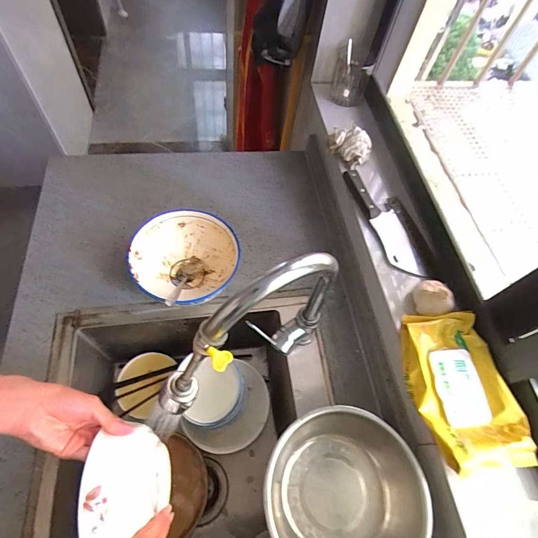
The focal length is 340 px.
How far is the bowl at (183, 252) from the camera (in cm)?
61.5
